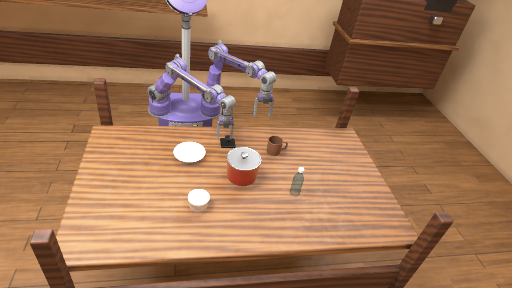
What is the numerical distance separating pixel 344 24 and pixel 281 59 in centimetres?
89.2

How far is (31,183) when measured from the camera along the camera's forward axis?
2.787 meters

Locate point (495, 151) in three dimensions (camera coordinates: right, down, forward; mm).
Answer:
(2602, 81, 3772)

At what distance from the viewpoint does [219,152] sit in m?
2.040

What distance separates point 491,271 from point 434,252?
431 mm

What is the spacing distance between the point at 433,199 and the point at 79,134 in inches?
134.00

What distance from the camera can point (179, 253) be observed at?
1.494m

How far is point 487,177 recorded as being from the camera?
3.617m

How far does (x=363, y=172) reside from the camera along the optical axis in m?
2.068

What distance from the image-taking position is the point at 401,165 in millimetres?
3587

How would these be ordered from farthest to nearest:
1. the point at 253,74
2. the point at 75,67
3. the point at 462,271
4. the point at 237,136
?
the point at 75,67 → the point at 462,271 → the point at 237,136 → the point at 253,74

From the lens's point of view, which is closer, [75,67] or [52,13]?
[52,13]

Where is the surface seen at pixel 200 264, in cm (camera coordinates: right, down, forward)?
(-38.8, 84.2, 242.7)

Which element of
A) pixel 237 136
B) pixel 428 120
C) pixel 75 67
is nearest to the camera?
pixel 237 136

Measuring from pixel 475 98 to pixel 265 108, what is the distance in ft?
8.008

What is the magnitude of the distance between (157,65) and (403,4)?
8.729 ft

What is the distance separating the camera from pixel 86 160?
6.072 ft

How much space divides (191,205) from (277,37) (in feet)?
9.546

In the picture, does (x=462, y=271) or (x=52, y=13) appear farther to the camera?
(x=52, y=13)

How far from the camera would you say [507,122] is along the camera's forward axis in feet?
11.917

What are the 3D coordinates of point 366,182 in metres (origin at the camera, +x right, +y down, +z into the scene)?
(0.637, 0.222, 2.003)

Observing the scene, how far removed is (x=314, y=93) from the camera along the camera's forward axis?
178.16 inches
